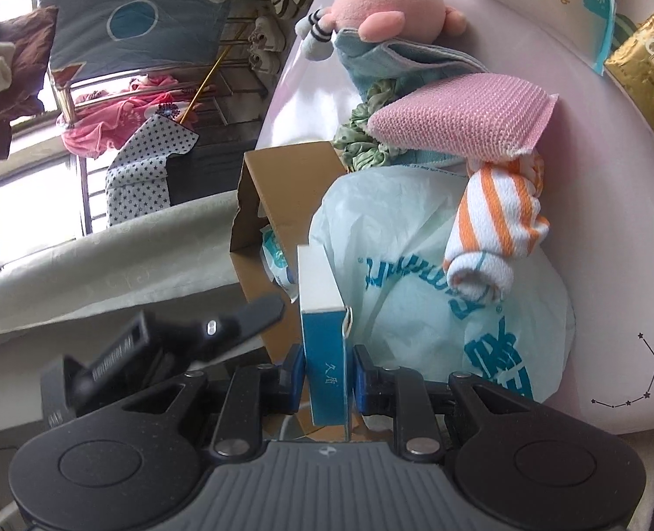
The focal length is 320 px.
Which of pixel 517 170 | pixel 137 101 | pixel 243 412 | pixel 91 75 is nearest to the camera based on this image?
pixel 243 412

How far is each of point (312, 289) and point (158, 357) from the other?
8.3 centimetres

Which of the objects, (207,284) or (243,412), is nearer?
(243,412)

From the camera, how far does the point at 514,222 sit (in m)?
0.127

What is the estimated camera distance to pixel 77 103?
118.9 centimetres

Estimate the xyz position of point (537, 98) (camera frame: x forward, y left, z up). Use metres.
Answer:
(0.131, -0.111, 0.090)

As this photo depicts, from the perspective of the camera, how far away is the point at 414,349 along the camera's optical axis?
158mm

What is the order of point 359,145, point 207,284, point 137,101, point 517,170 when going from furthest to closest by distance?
1. point 137,101
2. point 207,284
3. point 359,145
4. point 517,170

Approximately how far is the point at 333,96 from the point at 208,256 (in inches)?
28.12

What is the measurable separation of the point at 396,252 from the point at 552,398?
0.186m

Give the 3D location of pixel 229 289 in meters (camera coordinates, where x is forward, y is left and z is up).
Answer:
(0.947, 0.292, -0.070)

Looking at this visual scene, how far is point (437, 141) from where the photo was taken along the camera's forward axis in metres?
0.156

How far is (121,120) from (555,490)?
1.880m

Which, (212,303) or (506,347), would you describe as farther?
(212,303)

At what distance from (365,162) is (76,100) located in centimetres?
180.4

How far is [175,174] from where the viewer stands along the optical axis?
42.10 inches

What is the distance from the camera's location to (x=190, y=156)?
1.127 metres

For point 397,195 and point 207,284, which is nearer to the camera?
point 397,195

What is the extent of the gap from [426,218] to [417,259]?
2.6 cm

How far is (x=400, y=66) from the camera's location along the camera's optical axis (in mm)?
180

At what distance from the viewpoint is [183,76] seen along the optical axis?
144.0 cm

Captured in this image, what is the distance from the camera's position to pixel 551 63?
13.9 cm

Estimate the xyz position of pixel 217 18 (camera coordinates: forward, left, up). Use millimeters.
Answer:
(1050, 464, 1060)
